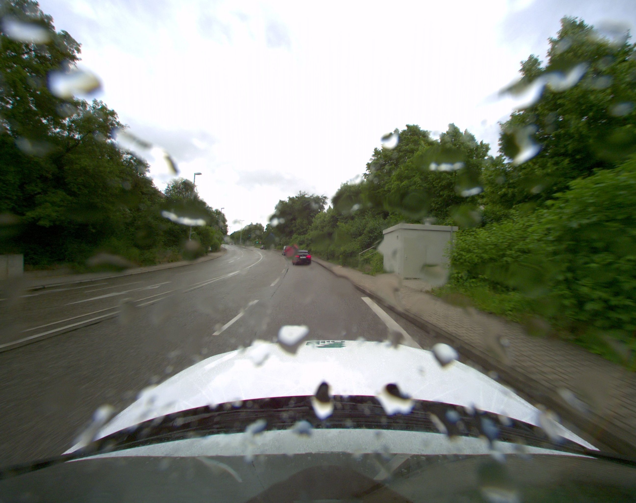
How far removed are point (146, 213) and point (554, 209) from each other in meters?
24.7

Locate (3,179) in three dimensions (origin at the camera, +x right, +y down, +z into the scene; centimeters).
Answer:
(-1357, -298, 1012)

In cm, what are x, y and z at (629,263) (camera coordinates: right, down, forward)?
(410, 18, 318)

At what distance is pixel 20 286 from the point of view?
10685mm

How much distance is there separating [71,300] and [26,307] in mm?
995

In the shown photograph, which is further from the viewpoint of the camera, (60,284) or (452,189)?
(452,189)

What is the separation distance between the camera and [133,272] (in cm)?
1670

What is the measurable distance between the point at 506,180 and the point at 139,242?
2524 centimetres

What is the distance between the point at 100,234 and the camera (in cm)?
1825

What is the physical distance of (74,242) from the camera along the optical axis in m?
14.8

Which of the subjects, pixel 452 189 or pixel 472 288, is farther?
pixel 452 189

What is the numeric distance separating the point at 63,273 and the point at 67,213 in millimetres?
4257

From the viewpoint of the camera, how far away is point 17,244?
11.9 m

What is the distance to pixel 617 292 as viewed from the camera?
3.25 meters

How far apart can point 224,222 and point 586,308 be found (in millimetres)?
65239

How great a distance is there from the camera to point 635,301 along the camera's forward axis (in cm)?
322

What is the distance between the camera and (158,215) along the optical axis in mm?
21589

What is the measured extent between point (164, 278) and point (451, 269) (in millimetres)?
14884

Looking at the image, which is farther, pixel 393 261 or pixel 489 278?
pixel 393 261

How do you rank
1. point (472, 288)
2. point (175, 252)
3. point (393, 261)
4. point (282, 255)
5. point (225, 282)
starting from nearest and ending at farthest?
1. point (472, 288)
2. point (225, 282)
3. point (393, 261)
4. point (175, 252)
5. point (282, 255)

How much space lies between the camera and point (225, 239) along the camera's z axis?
178 ft

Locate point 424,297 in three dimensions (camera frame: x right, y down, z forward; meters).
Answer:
(2.96, 1.37, 6.91)

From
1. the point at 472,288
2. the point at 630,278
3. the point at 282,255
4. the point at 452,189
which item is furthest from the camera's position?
the point at 282,255
